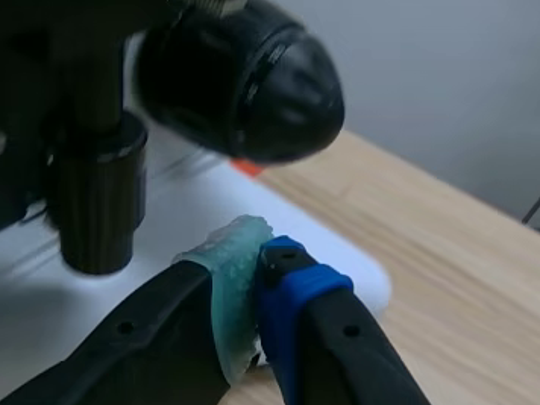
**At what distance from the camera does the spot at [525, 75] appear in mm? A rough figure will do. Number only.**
1167

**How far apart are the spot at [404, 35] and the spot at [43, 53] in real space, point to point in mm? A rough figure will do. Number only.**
1144

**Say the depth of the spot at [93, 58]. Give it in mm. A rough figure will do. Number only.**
148

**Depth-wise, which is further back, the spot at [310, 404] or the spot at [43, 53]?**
spot at [43, 53]

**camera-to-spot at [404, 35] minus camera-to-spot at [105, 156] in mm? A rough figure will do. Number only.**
1035

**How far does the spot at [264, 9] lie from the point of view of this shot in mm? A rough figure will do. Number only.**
190

